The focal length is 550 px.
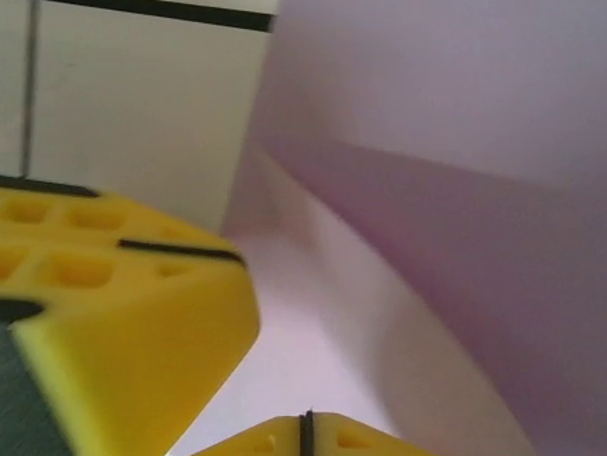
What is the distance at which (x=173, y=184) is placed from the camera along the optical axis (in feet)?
0.477

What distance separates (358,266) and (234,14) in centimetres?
6.5

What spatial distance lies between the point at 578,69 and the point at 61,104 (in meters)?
0.142

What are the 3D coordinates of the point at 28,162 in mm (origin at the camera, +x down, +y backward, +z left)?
(-22, -180, 92)

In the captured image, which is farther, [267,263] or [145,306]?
[267,263]

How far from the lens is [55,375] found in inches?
2.74

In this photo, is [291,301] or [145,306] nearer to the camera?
[145,306]

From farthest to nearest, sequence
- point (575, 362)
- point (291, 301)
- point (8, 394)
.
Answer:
1. point (291, 301)
2. point (575, 362)
3. point (8, 394)

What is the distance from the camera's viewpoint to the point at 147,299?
3.11 inches

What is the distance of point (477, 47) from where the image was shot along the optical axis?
0.101 metres

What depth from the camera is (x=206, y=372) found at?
0.296ft

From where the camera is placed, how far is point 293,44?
121 mm

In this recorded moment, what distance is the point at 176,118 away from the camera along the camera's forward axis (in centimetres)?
14.2

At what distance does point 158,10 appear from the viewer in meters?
0.141

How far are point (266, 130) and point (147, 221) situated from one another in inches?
1.53

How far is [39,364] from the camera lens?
0.068m

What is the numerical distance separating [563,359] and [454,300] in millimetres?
22

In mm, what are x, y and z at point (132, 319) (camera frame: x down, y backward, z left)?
(13, -76, 24)

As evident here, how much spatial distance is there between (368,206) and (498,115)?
0.031 metres

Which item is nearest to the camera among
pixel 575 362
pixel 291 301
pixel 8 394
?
pixel 8 394

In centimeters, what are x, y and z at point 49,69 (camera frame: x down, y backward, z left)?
(-4.9, -16.8, 7.9)

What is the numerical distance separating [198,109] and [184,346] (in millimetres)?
72

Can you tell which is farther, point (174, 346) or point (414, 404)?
point (414, 404)
